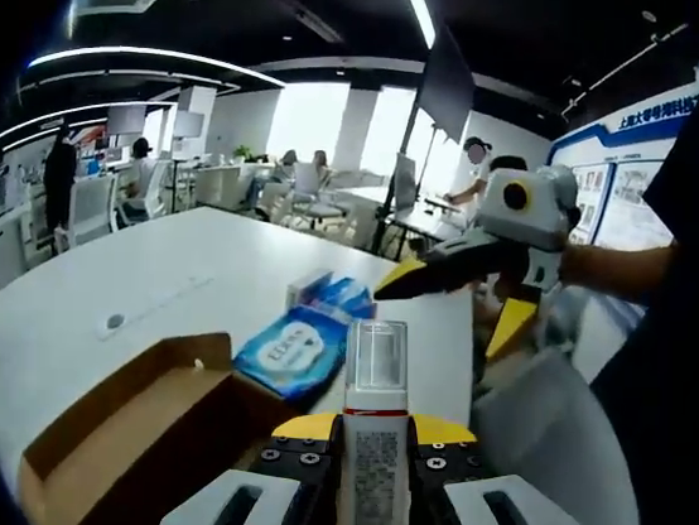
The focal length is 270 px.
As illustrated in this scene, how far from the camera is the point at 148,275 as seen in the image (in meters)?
0.509

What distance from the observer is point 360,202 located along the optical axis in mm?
2298

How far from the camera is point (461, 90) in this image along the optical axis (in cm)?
84.8

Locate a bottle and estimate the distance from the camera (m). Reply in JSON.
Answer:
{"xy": [376, 446], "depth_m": 0.089}

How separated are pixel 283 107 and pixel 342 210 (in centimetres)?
304.4

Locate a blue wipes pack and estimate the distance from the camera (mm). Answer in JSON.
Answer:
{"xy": [288, 350], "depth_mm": 349}

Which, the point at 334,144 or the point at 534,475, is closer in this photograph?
the point at 534,475

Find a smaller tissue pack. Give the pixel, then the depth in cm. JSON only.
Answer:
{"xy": [329, 294], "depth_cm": 48.7}

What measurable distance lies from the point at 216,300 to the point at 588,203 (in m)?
2.888

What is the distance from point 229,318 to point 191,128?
11.361 ft

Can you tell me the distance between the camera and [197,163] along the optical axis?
2.990 metres

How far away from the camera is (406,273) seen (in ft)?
0.700

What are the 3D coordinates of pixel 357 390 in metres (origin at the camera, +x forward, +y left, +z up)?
(0.102, -0.003, -0.053)

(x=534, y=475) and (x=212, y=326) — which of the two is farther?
(x=212, y=326)

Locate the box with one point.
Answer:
[134,434]

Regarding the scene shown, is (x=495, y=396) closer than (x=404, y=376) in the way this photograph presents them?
No

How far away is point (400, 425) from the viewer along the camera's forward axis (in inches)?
3.66

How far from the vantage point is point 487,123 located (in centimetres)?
329.7

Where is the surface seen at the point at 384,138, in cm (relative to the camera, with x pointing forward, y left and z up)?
(405.5, -52.4, 206.3)

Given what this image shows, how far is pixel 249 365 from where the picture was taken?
1.015 feet

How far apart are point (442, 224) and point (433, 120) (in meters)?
0.488
